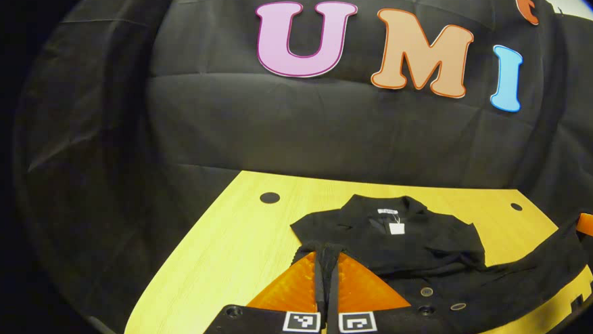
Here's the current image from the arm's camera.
Operator: Would you say pixel (195, 251) sits under 10 inches away from the camera? Answer yes or no.
Robot: no
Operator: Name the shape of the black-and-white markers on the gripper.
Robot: The markers are roughly square.
Operator: Pixel (207, 183) is less than 52 inches from camera, true? Answer yes or no.
Robot: yes
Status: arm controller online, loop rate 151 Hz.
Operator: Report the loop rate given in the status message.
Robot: The loop rate is 151 Hz.
Operator: How far is the point at (410, 242) from me, looking through this camera? Answer in inches.
Robot: 13.9 inches
Operator: How far back from the yellow wooden table at (214, 253) is pixel (397, 198) along the optical axis? Answer in inches.
Robot: 6.7 inches
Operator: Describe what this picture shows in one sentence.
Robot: A gripper with orange fingers is over a black garment on a yellow table, in front of a black cloth backdrop decorated with colourful letters.
